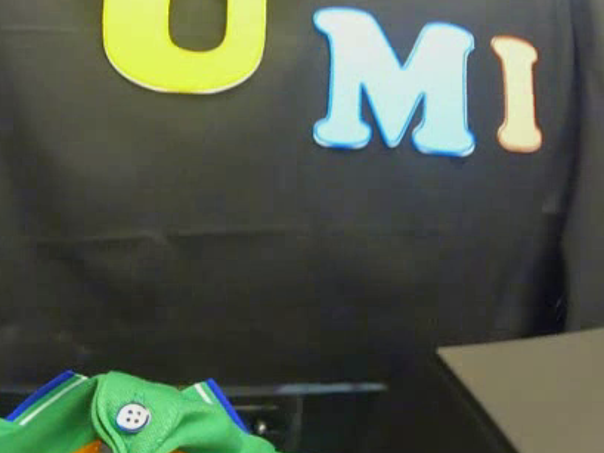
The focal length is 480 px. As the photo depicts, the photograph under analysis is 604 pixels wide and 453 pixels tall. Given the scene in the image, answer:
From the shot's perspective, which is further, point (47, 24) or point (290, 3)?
point (290, 3)

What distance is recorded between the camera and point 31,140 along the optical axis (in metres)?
0.64

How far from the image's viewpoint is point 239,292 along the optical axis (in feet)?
2.88

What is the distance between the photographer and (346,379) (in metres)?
1.03

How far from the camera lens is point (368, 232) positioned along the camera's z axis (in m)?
0.95

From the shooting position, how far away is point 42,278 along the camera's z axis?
0.69 meters

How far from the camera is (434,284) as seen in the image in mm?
1043

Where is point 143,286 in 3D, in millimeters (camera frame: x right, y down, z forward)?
(-268, 120, 793)

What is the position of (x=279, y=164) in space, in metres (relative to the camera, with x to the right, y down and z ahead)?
(-0.036, -0.125, 0.852)

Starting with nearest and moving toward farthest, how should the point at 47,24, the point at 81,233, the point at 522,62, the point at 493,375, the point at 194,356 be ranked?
1. the point at 493,375
2. the point at 47,24
3. the point at 81,233
4. the point at 194,356
5. the point at 522,62

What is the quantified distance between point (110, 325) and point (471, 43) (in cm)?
98.7

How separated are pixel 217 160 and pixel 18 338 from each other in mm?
490

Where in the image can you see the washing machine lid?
[589, 431]

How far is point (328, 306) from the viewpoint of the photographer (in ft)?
3.14

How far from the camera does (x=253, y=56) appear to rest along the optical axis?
78.8cm

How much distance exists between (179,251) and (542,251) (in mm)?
908

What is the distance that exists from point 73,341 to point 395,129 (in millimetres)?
749

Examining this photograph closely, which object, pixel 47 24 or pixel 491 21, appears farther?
pixel 491 21
